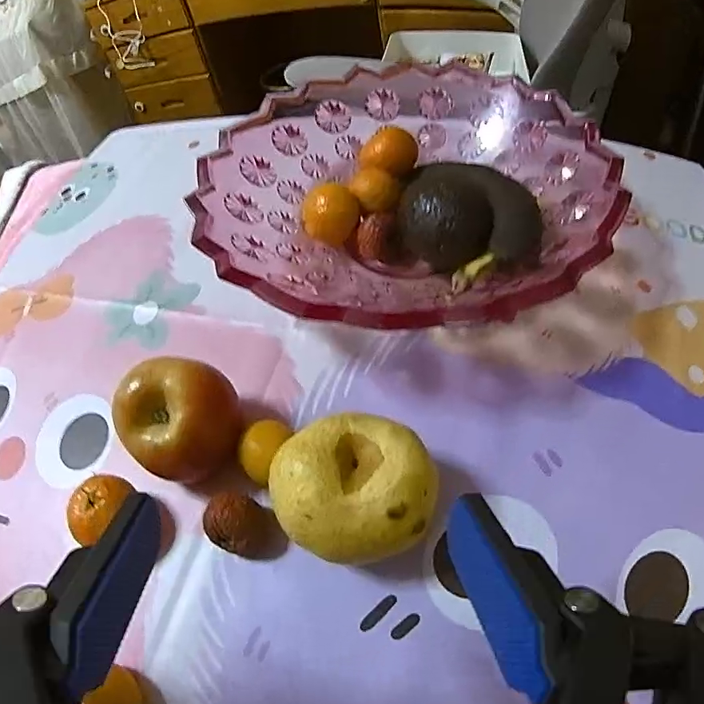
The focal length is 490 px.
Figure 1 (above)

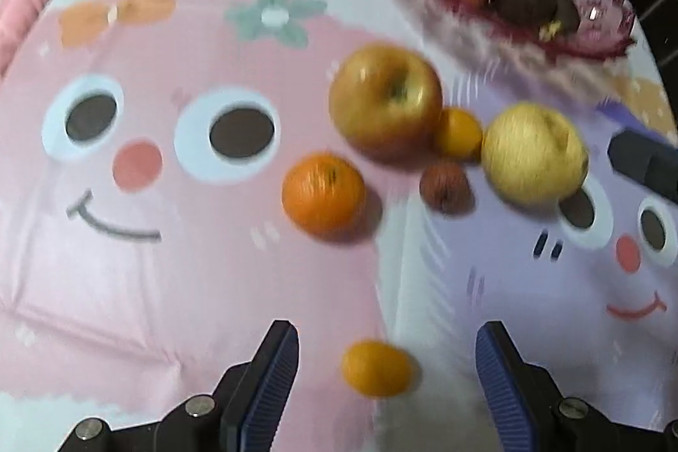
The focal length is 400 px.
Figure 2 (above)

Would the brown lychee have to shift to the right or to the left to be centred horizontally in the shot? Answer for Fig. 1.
Right

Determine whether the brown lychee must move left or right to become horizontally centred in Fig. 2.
Left

